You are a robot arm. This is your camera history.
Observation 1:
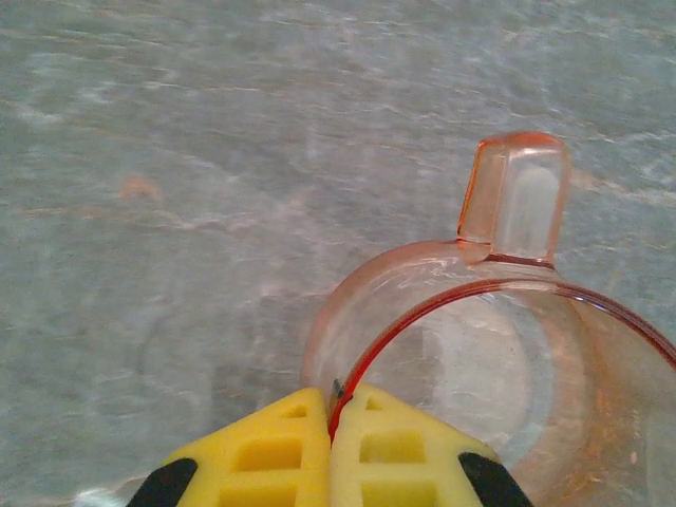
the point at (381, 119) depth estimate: 225 mm
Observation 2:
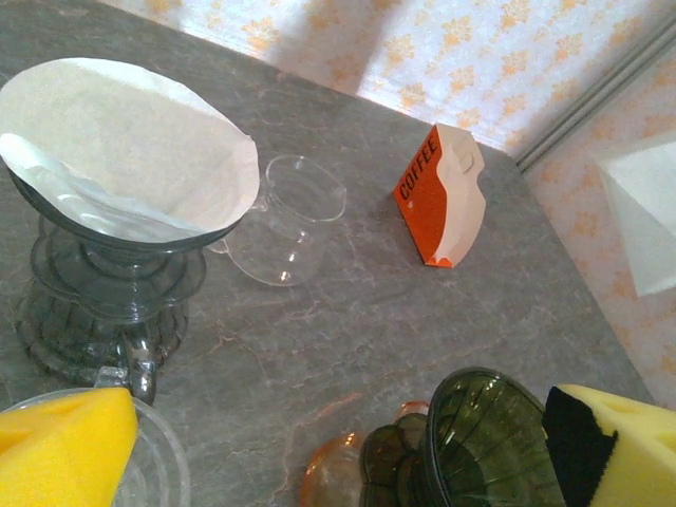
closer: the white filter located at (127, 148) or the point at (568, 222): the white filter located at (127, 148)
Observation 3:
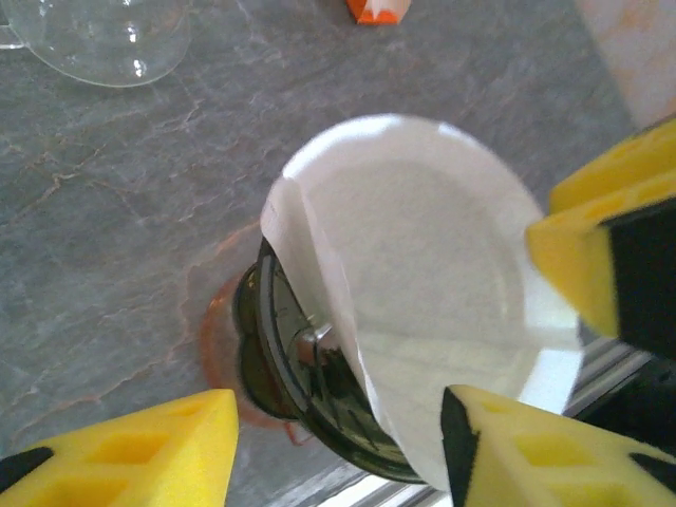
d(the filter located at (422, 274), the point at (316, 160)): 75 mm
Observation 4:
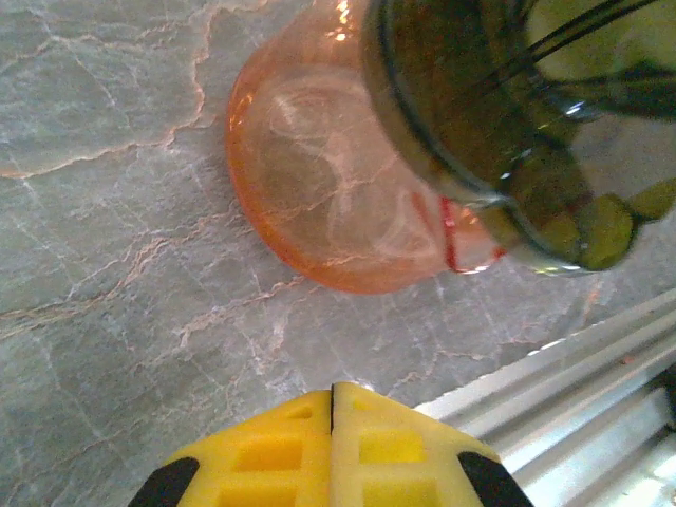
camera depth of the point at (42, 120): 122 mm
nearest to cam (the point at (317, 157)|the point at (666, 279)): the point at (317, 157)
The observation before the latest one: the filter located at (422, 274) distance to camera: 168 mm
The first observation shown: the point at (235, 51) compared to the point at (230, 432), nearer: the point at (230, 432)
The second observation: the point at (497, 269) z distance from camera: 621 mm
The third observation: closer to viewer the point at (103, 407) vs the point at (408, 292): the point at (408, 292)
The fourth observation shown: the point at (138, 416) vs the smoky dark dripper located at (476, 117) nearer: the smoky dark dripper located at (476, 117)
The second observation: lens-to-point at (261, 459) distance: 311 mm
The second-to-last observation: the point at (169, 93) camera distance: 295 mm
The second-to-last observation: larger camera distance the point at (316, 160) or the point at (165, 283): the point at (165, 283)
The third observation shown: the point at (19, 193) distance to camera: 239 mm
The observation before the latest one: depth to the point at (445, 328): 162 mm
